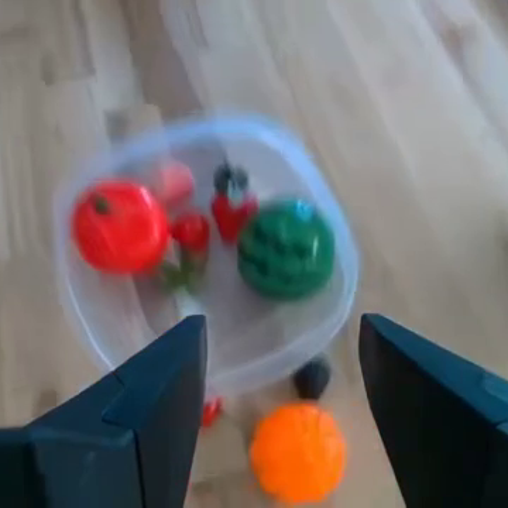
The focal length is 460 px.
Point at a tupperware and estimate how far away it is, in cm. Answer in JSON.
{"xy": [329, 332], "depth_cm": 30.3}
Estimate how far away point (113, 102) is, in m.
0.376
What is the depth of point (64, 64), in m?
0.393
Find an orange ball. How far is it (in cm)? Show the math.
Pixel: (299, 450)
Edge pixels: (250, 452), (346, 452)
Size in the image = 346 − 250 = 96 px
True size ≈ 5.3 cm
Distance from the camera = focal length × true size / size in the image = 460 × 5.3 / 96 = 25.4 cm
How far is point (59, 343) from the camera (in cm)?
29.5
